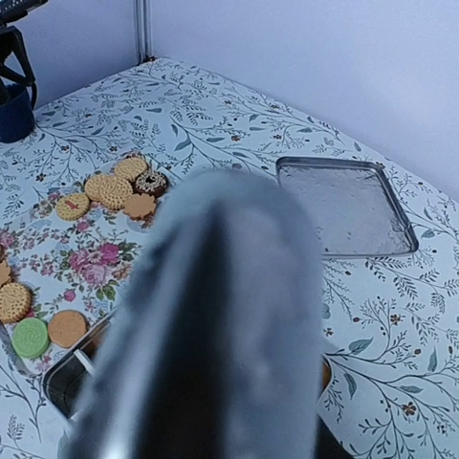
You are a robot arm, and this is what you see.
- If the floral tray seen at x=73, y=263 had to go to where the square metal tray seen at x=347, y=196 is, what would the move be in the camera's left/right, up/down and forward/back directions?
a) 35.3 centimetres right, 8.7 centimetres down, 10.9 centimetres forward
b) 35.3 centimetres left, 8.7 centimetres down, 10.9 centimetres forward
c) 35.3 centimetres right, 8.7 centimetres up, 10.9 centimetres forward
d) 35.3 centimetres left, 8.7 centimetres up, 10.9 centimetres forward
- c
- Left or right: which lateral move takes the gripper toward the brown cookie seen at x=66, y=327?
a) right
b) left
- b
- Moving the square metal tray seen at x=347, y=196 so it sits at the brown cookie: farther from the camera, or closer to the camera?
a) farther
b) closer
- b
